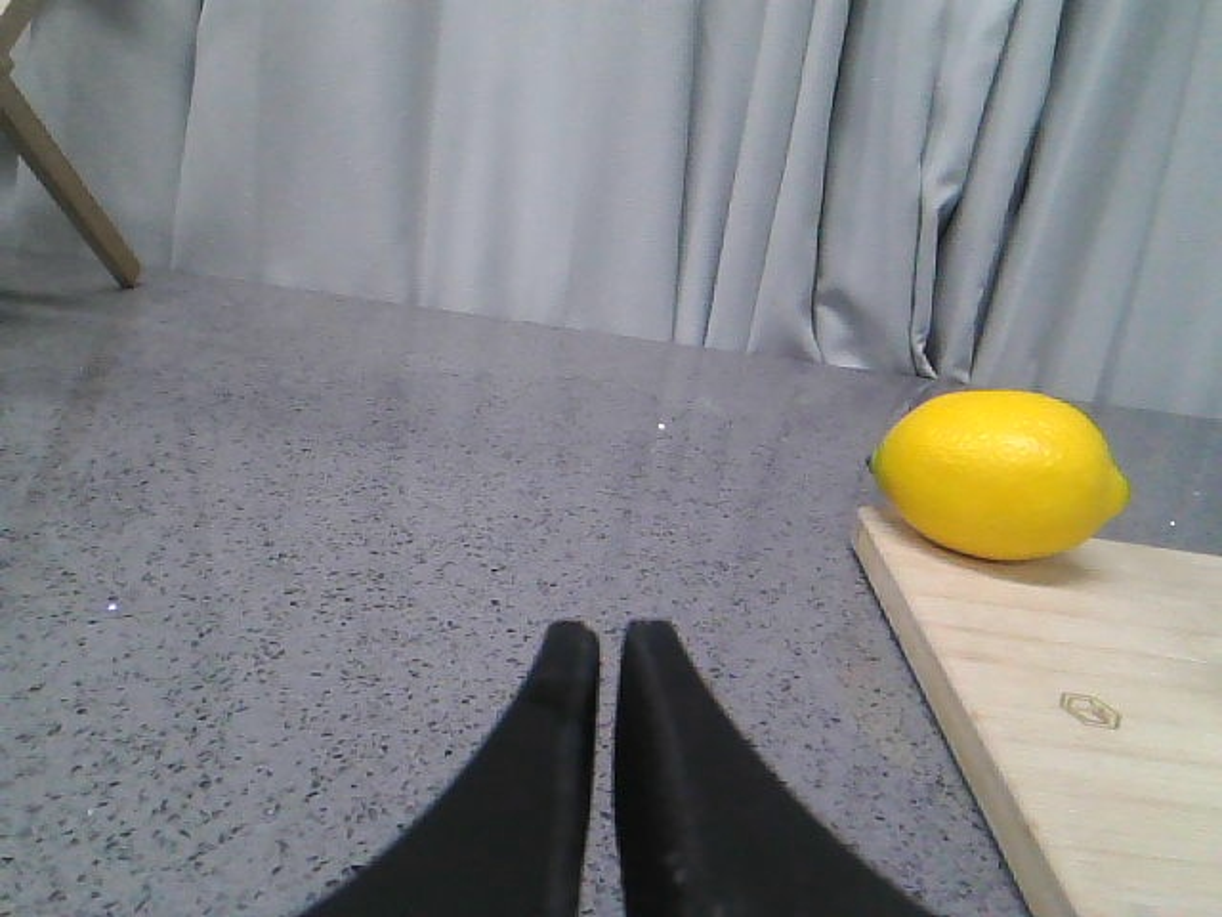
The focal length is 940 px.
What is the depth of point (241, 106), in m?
0.64
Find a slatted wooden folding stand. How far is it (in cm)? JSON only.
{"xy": [44, 157], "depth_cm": 52.2}
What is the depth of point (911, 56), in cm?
63.2
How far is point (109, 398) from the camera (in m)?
0.45
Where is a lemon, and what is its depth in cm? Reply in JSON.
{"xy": [1003, 476], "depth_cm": 34.2}
